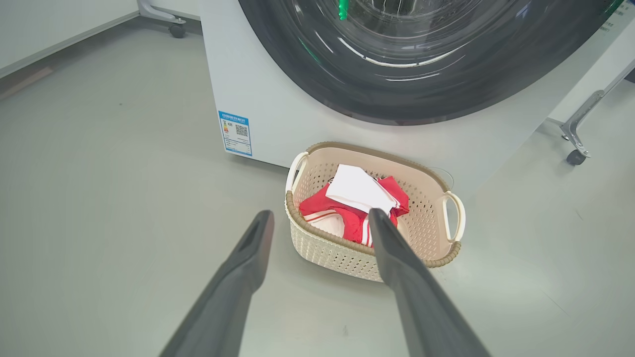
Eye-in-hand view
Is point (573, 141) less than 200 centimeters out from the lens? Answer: Yes
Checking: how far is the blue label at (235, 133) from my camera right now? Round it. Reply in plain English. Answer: That's 52 centimeters.
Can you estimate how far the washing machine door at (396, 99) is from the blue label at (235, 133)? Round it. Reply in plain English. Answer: approx 33 centimeters
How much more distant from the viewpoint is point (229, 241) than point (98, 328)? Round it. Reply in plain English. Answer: It's 14 centimeters deeper.
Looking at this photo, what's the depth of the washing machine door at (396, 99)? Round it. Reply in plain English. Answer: About 39 centimeters.
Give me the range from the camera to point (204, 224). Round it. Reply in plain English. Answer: The camera is 44 centimeters from point (204, 224).
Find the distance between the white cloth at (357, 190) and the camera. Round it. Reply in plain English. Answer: It's about 43 centimeters away.
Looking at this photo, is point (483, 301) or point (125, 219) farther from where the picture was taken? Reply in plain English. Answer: Point (483, 301).
